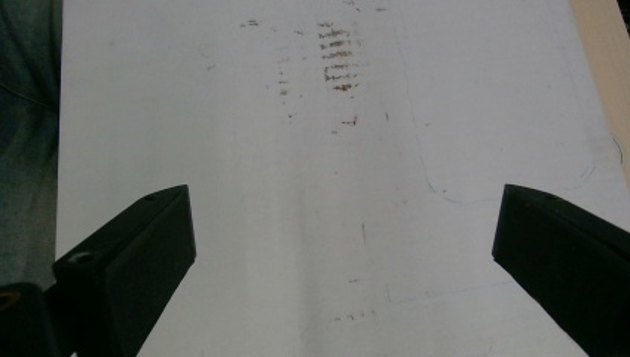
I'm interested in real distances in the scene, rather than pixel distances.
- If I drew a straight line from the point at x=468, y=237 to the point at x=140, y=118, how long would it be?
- roughly 11.8 inches
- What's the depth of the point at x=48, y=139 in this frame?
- 15.1 inches or so.
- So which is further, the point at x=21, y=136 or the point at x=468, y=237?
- Farther: the point at x=21, y=136
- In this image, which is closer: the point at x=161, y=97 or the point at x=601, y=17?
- It's the point at x=161, y=97.
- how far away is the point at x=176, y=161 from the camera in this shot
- About 10.4 inches.
